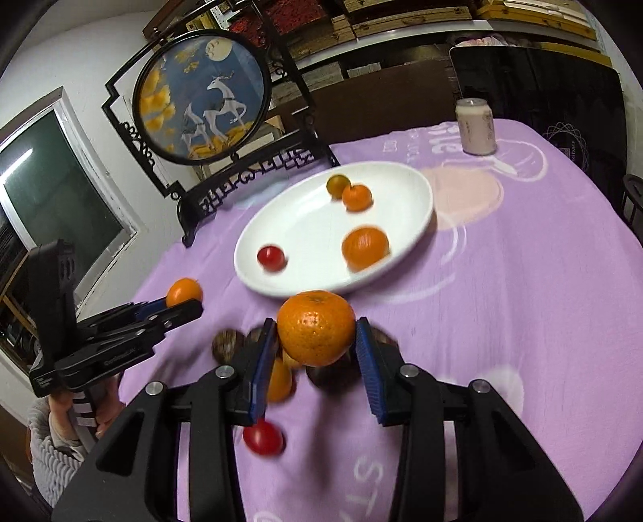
What distance is the purple tablecloth at [523, 281] from the camera at, in mm? ~154 millimetres
Any idea how far pixel [410, 230] is from the purple tablecloth at [523, 281], in mm? ~128 millimetres
distance from camera to pixel [410, 230], in mm? ~246 millimetres
Farther one, pixel [359, 147] or pixel [269, 209]? Pixel [359, 147]
